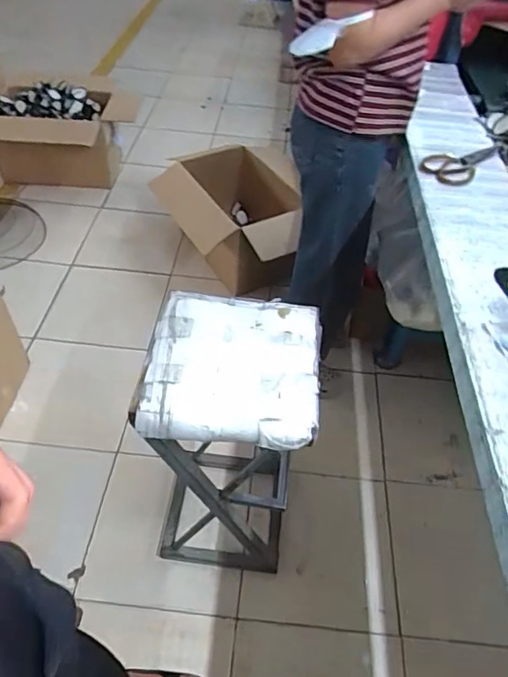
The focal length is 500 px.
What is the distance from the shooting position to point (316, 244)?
4.177ft

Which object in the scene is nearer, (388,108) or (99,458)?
(388,108)

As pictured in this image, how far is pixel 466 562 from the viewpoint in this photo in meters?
1.35

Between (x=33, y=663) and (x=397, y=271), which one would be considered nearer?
(x=33, y=663)

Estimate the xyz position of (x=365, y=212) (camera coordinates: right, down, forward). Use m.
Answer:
(0.263, -0.296, 1.188)

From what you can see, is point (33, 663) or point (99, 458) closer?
point (33, 663)

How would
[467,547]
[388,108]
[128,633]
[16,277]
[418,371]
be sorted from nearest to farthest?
[388,108] → [128,633] → [467,547] → [418,371] → [16,277]

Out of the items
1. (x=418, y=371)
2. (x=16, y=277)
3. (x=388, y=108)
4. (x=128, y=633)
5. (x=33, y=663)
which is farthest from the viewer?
(x=16, y=277)

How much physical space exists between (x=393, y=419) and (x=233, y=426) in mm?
1006

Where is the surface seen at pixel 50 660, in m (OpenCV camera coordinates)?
(-0.153, 0.243, 0.380)

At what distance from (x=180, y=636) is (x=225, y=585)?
0.15 meters

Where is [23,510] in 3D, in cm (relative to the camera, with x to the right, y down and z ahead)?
(-17.6, 13.1, 38.5)

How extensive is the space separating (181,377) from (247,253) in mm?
1114

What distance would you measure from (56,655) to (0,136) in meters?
2.44

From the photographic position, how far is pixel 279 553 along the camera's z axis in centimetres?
135.9

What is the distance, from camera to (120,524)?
1378mm

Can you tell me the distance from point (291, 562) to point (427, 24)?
1.28m

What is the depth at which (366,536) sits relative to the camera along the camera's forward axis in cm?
141.4

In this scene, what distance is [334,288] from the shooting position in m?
1.43

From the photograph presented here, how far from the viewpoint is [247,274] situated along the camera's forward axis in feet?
6.39

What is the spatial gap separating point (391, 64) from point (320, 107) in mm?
162

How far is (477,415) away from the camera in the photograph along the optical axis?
0.64 meters

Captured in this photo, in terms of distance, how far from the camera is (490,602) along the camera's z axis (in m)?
1.28
